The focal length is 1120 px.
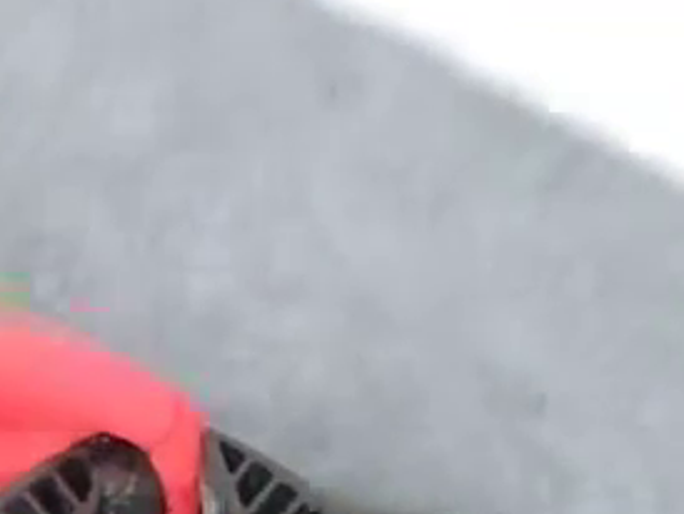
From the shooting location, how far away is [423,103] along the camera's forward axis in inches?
20.38

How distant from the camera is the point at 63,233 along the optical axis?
0.407 metres

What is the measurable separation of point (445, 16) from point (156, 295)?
8.06 inches

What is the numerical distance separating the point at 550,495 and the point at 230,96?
207 millimetres

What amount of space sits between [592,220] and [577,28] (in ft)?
0.286

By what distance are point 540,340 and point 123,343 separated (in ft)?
0.600

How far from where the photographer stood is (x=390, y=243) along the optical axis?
472mm

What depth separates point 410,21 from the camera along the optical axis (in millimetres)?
529

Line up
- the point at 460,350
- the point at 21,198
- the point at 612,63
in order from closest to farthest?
the point at 21,198, the point at 460,350, the point at 612,63

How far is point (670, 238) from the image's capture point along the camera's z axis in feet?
1.793

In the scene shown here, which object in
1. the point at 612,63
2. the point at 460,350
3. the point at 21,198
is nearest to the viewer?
the point at 21,198

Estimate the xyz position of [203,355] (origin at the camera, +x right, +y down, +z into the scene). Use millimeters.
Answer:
(-51, 36, 409)

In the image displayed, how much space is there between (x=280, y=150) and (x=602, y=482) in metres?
0.188

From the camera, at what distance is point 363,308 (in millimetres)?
450

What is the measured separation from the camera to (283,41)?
49.8 centimetres

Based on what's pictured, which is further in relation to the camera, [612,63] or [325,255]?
[612,63]

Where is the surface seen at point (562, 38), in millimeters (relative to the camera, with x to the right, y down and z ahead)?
(100, -99, 523)

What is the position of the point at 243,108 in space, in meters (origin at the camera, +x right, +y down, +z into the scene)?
(-0.041, -0.062, 0.471)

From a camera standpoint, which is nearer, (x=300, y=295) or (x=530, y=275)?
(x=300, y=295)

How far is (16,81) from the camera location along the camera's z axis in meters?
0.428

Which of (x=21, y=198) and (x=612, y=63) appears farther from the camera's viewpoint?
(x=612, y=63)

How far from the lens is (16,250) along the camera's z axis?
1.296 ft

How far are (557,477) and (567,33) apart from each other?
201mm
